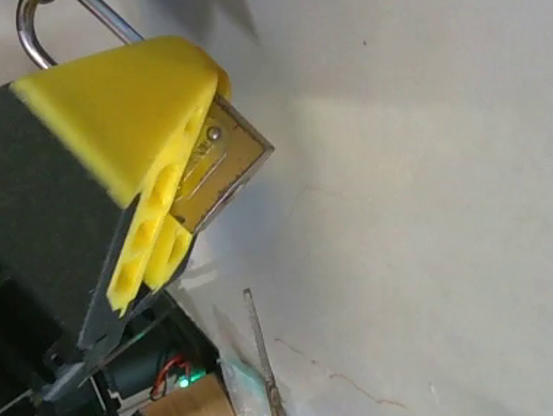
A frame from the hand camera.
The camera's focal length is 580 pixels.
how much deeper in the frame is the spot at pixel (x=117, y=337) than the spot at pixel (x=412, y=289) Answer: around 2.0 centimeters
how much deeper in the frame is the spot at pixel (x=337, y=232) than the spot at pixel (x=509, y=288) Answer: around 5.3 centimeters
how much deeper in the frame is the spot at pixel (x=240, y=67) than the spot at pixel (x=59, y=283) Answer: around 4.7 centimeters
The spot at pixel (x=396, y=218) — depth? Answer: around 12.4 centimeters
